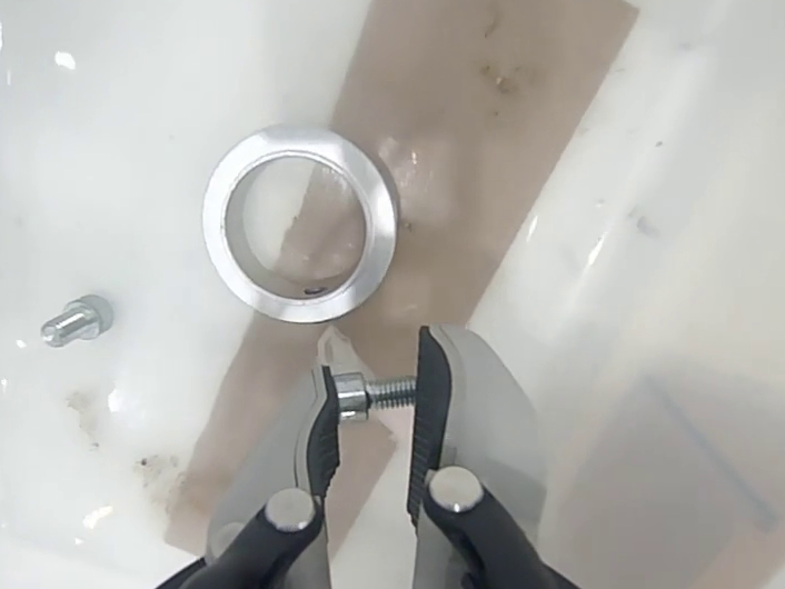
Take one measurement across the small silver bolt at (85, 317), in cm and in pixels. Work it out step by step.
Physical size ≈ 2.3 cm
Endpoints: (42, 339), (110, 305)
Size in pixels = √((110 - 42)² + (339 - 305)²) = 76 px
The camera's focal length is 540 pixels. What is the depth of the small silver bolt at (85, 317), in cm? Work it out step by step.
Depth = focal length · physical size / size in pixels = 540 · 2.3 / 76 = 16.3 cm
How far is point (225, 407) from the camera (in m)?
0.175
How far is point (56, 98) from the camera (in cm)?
13.6
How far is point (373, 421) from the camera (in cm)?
17.5
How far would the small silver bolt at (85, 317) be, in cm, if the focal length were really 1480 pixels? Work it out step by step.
Depth = focal length · physical size / size in pixels = 1480 · 2.3 / 76 = 44.8 cm
